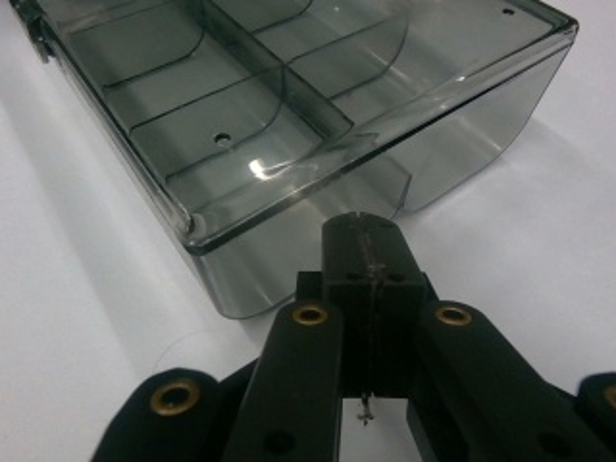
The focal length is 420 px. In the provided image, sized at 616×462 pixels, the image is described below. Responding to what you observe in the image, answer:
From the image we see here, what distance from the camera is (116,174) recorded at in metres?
0.15

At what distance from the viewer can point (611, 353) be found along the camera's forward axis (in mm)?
112

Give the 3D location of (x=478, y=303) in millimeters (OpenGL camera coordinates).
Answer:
(50, -21, -121)

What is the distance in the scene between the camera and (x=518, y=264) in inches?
5.03

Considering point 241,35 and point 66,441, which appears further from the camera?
point 241,35

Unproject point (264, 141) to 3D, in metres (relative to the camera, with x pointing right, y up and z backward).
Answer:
(-0.016, 0.033, -0.153)

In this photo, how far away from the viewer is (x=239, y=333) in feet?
0.38

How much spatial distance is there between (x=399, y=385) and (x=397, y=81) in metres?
0.14

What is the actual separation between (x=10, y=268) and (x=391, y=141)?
119 millimetres

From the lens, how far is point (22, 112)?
0.17m

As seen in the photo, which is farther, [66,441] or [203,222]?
[66,441]

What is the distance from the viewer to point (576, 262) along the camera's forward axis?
0.421 ft

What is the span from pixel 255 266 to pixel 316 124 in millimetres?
76

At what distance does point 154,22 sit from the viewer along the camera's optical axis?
0.16 m

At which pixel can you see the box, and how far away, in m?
(293,124), 0.156 m

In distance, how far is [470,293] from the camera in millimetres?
122

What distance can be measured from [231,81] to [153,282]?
91 millimetres

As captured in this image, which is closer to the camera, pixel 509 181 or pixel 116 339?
pixel 116 339
